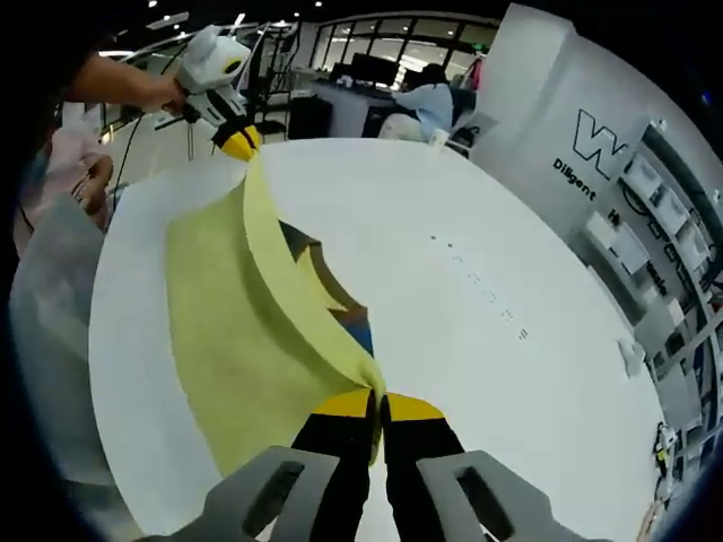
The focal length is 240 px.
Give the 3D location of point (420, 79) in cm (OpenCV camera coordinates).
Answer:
(39.0, -173.2, 146.7)

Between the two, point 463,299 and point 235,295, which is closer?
point 235,295

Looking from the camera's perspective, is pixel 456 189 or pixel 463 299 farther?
pixel 456 189

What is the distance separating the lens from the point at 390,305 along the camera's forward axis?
29.7 centimetres

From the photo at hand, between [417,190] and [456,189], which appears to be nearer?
[417,190]

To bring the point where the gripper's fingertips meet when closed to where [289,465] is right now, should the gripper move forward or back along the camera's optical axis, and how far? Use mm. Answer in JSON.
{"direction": "back", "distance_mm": 77}

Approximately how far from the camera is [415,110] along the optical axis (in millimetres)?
1599

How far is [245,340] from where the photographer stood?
208 millimetres

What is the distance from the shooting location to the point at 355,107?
1.744m

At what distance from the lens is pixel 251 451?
0.501 ft

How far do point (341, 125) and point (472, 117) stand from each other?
127.3 cm

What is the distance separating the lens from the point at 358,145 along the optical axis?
2.042 feet

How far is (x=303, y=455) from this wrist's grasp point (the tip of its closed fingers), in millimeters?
80

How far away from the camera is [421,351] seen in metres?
0.267

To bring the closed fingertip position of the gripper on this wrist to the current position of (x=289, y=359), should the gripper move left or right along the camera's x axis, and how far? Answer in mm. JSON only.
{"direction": "left", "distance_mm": 88}

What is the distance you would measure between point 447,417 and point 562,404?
0.227m

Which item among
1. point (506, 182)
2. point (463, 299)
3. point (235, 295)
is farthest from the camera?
point (506, 182)

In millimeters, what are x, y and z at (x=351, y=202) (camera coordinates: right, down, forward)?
(-42, -144, 416)

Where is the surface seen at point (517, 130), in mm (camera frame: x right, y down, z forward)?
(1341, -1428, 1611)

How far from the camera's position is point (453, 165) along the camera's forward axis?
2.396 ft

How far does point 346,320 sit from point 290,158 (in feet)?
1.417

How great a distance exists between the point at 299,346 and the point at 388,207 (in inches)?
12.66

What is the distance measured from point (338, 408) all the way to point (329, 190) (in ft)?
1.359

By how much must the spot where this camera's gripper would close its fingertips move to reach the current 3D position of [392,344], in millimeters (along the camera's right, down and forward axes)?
(8, 15, 135)

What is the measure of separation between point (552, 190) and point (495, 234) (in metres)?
2.072

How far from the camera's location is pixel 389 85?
84.60 inches

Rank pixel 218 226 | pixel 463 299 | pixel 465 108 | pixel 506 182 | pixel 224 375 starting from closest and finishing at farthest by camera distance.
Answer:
1. pixel 224 375
2. pixel 218 226
3. pixel 463 299
4. pixel 465 108
5. pixel 506 182
